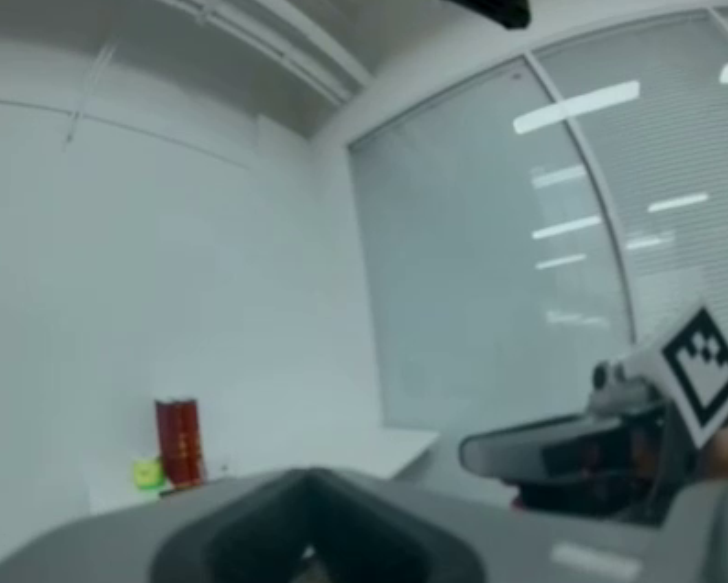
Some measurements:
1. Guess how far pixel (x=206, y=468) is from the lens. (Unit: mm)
552 mm.
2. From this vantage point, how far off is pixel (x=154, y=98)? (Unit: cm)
96.0 cm.
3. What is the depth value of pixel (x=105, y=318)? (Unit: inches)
25.3 in.
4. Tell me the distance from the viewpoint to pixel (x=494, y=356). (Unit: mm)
1083 mm.
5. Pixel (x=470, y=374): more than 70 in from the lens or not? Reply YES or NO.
NO.
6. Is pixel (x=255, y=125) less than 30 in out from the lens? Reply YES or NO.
NO.
